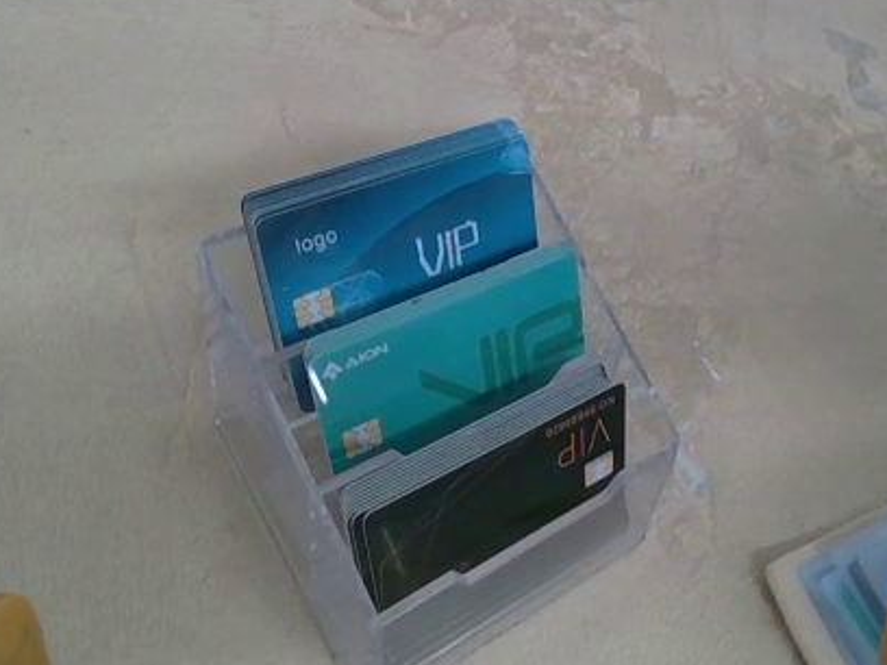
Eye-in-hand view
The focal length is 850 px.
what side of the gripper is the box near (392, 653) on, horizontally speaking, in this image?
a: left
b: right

a

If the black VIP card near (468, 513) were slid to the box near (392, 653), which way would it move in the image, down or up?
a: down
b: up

a

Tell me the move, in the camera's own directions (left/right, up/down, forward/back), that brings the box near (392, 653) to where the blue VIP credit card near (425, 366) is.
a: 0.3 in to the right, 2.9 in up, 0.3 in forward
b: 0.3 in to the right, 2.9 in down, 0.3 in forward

a

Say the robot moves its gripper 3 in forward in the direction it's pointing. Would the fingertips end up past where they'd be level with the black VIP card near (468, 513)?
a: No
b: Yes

a

